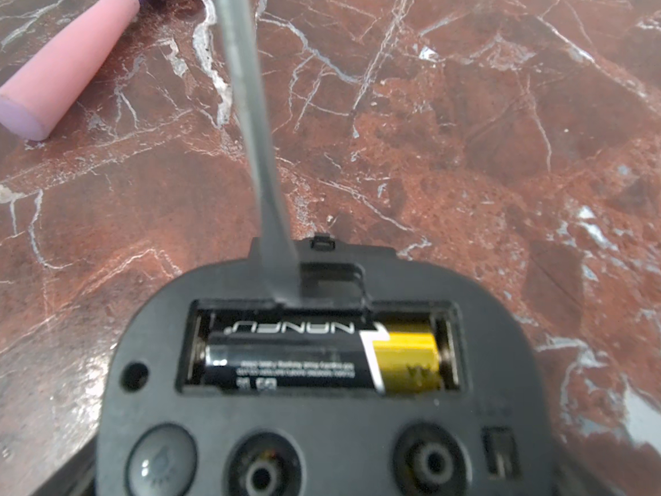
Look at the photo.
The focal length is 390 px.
Tell me how to nudge the arm so it's aiming right at the pink handle located at 67,52.
a: right 13 cm and up 6 cm b: left 13 cm and down 6 cm c: right 13 cm and down 6 cm d: left 13 cm and up 6 cm
Answer:
d
How much farther forward along the gripper's pointing direction is the pink handle located at 67,52 than the fingertips?
a: 14 cm b: 6 cm c: 23 cm d: 9 cm
Answer:
a
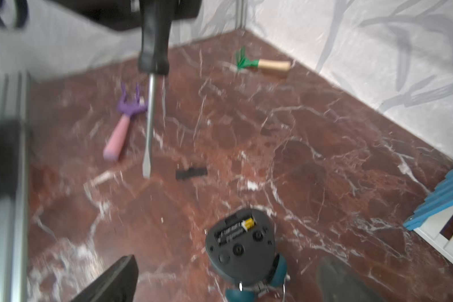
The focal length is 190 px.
How much farther forward along the gripper's pointing direction is the alarm located at 239,245 than the fingertips?
a: 6 cm b: 10 cm
Answer:
b
